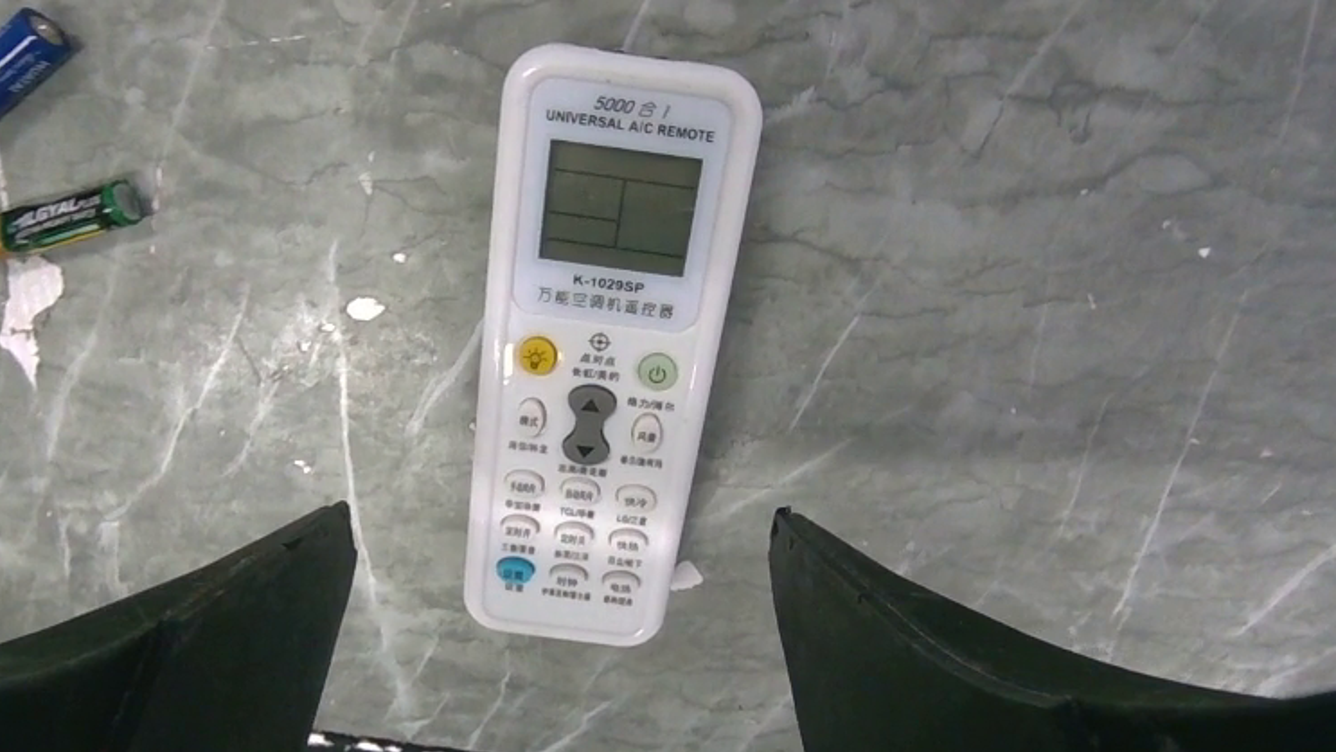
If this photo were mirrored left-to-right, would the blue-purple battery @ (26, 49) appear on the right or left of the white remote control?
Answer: right
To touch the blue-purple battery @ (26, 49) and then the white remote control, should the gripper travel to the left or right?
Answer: right
